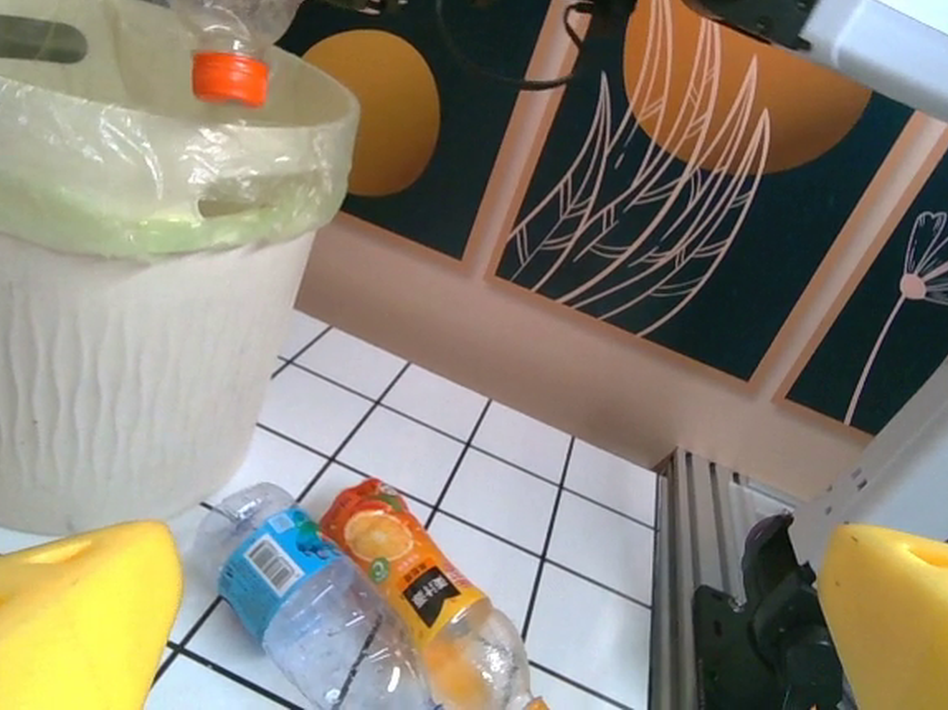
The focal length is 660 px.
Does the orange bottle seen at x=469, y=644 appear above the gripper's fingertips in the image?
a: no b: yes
a
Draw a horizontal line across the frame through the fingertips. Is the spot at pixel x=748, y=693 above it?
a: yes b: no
b
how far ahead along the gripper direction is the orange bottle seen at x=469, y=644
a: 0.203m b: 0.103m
a
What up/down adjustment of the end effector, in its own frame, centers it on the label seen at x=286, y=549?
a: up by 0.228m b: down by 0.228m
b
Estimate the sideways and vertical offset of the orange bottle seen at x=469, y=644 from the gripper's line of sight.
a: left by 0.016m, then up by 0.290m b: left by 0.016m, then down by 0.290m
b
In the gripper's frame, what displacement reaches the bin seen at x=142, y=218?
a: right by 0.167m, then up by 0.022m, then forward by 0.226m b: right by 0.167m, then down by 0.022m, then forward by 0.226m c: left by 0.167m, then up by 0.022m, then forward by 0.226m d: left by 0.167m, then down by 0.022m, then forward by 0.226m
d
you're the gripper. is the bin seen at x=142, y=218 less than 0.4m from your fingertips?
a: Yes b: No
a
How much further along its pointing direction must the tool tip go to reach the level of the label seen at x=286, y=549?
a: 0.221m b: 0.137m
a
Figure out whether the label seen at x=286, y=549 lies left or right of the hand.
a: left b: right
a
